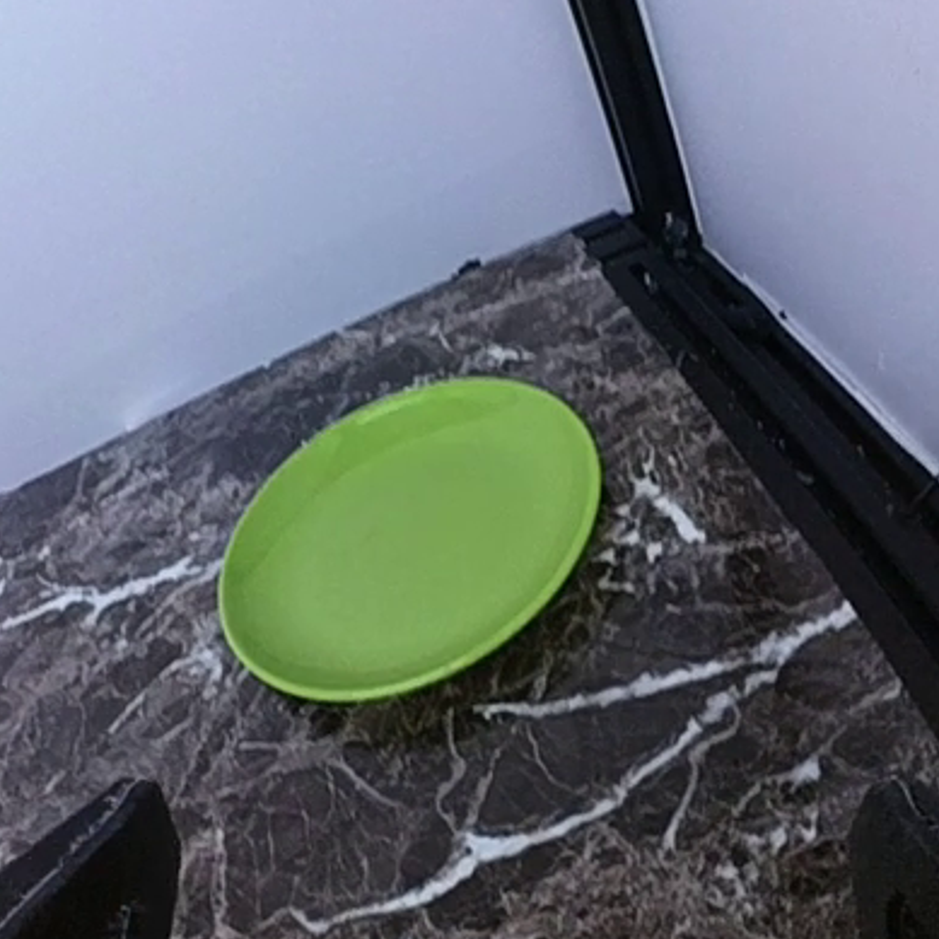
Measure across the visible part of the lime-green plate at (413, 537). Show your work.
Physical size ≈ 15.0 cm
Opposite edges: (232, 651), (588, 428)
Size in the image = sqrt((588 - 232)^2 + (651 - 428)^2) = 420 px
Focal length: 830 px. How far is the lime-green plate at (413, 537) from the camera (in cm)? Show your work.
Depth = focal length * physical size / size in the image = 830 * 15.0 / 420 = 29.6 cm
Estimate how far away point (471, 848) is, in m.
0.209
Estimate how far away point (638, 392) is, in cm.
33.4
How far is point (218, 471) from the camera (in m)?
0.394
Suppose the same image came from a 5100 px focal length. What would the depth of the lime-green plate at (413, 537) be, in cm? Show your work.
Depth = focal length * physical size / size in the image = 5100 * 15.0 / 420 = 182.1 cm
